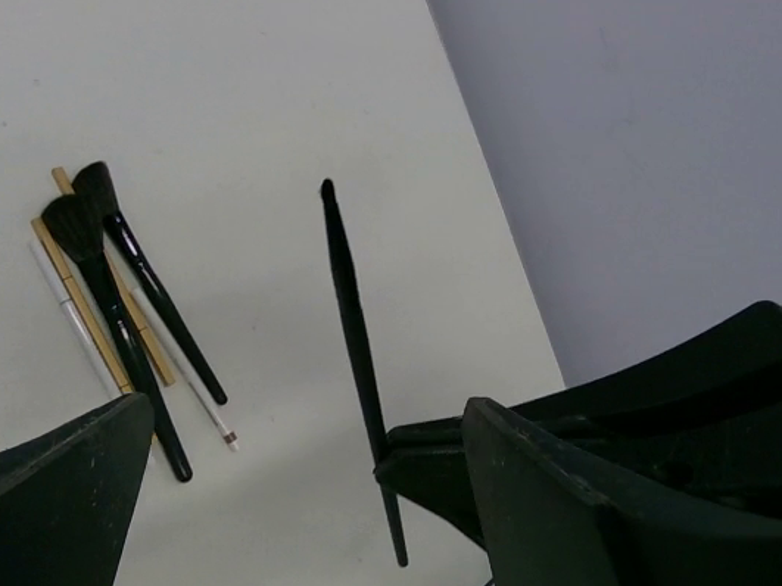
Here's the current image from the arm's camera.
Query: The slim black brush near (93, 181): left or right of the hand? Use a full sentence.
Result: Compared with the jaws, the slim black brush near (93, 181) is off to the left.
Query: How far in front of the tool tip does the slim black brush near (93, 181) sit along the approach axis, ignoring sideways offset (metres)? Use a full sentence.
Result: Along the gripper's pointing direction, the slim black brush near (93, 181) lies ahead of the fingertips by 0.219 m.
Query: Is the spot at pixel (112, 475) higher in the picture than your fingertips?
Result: No.
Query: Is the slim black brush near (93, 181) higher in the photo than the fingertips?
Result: Yes.
